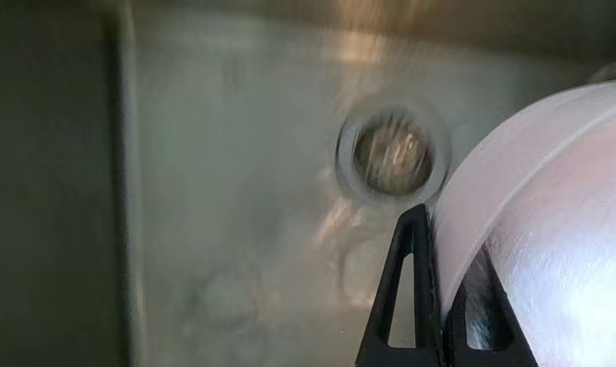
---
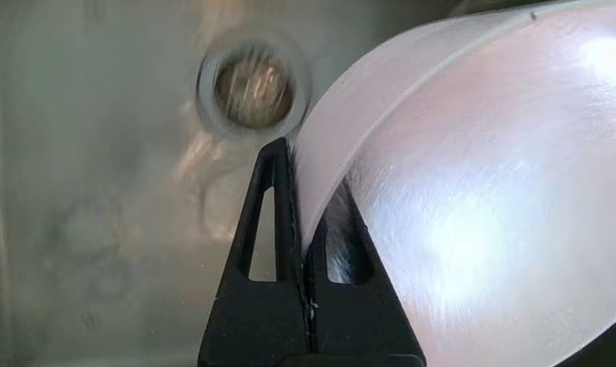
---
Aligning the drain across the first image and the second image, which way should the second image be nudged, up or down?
down
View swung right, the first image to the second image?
yes
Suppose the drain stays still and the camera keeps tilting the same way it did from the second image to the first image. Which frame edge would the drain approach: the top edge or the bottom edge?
the bottom edge
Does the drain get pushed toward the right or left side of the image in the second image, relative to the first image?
left
